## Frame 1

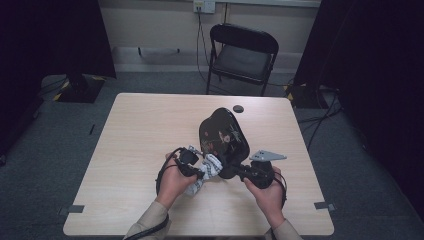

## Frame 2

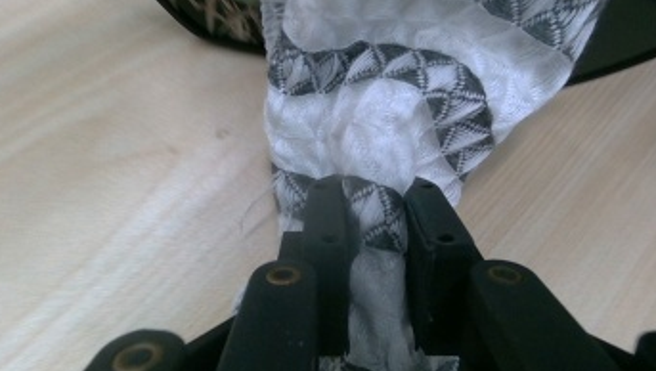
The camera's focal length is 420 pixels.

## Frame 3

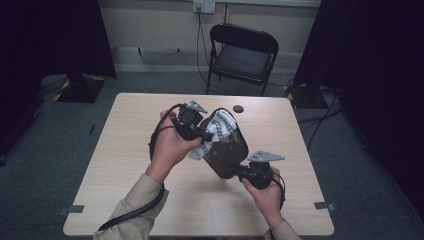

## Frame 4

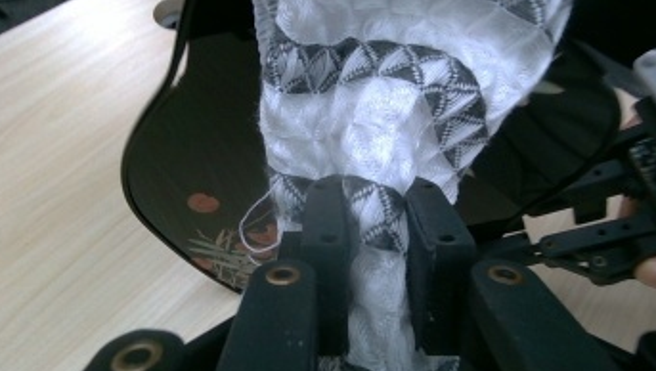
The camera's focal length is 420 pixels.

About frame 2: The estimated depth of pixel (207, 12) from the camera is 11.9 cm.
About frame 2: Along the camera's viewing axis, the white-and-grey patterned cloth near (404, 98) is 8.8 cm out.
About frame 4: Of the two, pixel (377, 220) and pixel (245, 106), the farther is pixel (245, 106).
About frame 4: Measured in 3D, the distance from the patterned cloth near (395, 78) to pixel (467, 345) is 5.7 cm.
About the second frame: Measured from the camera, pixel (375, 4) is 8.9 cm away.
